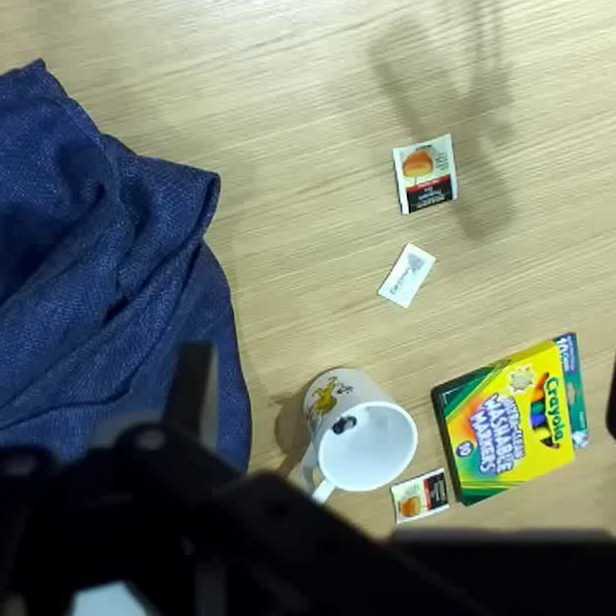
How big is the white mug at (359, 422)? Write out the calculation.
True span ≈ 11.4 cm
Edges: (358, 370), (362, 491)
Span in pixels = √((362 − 358)² + (491 − 370)²) = 121 px
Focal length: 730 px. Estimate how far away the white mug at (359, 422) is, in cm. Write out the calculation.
Distance from the camera = focal length × true span ÷ span in pixels = 730 × 11.4 ÷ 121 = 68.8 cm
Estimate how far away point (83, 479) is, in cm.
11.3
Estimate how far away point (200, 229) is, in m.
0.607
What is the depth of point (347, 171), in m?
0.668
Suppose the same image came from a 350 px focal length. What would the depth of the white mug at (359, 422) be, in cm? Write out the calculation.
Distance from the camera = focal length × true span ÷ span in pixels = 350 × 11.4 ÷ 121 = 33.0 cm
